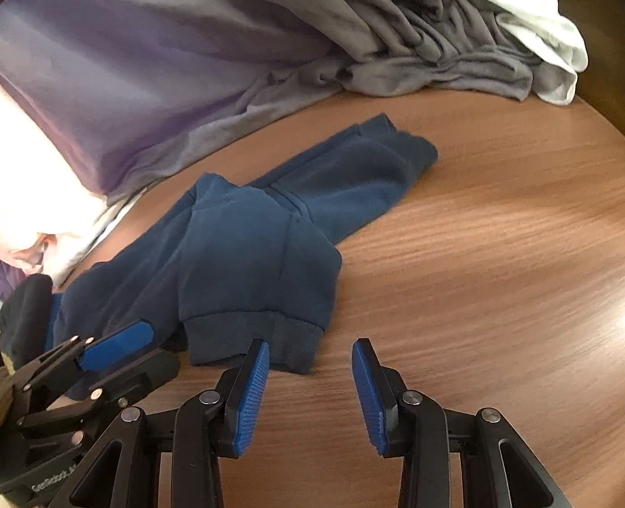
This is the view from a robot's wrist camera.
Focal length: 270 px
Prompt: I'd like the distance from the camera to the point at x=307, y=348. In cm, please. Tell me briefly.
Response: Approximately 14.5cm.

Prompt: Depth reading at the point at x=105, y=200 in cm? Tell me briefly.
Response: Roughly 42.5cm.

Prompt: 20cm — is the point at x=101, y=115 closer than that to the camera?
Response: No

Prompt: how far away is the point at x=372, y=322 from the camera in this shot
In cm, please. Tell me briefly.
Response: Maybe 15.2cm.

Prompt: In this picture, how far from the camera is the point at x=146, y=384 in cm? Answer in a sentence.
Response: It's 10.4cm away.

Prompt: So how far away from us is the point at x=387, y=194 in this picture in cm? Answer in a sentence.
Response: The depth is 17.7cm.

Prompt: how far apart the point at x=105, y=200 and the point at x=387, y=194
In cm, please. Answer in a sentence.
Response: It's about 52.4cm.

